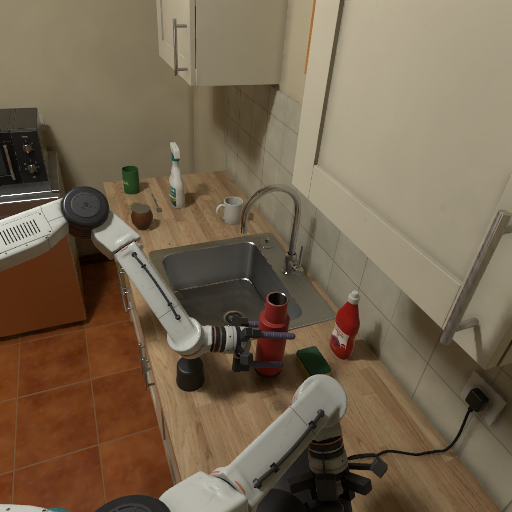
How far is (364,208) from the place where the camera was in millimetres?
640

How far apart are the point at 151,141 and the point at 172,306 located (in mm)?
1923

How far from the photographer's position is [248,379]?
1.137 metres

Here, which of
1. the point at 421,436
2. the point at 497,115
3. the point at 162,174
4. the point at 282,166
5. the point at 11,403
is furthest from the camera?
the point at 162,174

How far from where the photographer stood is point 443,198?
1.659 ft

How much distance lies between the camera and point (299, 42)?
135.8cm

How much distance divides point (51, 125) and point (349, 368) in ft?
6.996

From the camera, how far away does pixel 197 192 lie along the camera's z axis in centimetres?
200.3

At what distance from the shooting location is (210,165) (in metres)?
2.507

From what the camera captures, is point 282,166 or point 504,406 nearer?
point 504,406

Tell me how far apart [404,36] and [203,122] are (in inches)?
82.65

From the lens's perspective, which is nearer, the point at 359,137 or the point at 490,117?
the point at 490,117

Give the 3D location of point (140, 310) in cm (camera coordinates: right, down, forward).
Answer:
(-36.2, 17.1, 132.3)

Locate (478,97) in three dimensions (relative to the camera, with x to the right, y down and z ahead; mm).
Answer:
(232, -165, 440)

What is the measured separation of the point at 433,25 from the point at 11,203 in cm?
197.0

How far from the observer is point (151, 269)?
3.277 feet

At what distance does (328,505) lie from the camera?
70.1 centimetres

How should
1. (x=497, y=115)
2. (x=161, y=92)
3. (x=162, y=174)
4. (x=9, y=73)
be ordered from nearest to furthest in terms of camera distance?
(x=497, y=115)
(x=9, y=73)
(x=161, y=92)
(x=162, y=174)

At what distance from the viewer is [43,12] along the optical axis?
208.9 centimetres

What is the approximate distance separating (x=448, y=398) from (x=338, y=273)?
496 millimetres

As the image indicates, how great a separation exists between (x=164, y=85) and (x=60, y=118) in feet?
2.030

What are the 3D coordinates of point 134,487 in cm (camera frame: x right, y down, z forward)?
(-50.6, 96.5, 176.1)

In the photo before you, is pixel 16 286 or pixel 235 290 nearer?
pixel 235 290
